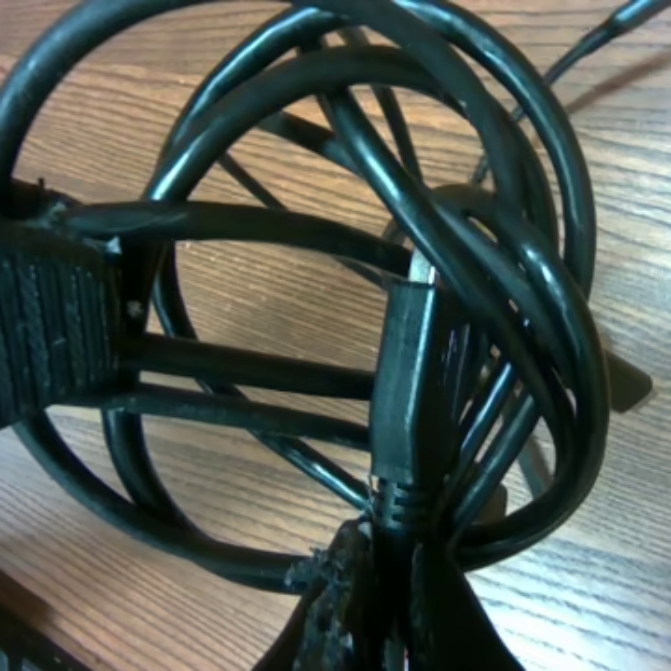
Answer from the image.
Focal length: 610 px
Query: Aligning with the plug at column 407, row 399. Lateral correction? Vertical correction?
1: right by 0.1 cm, up by 2.7 cm
2: right by 0.1 cm, down by 2.7 cm
Result: 1
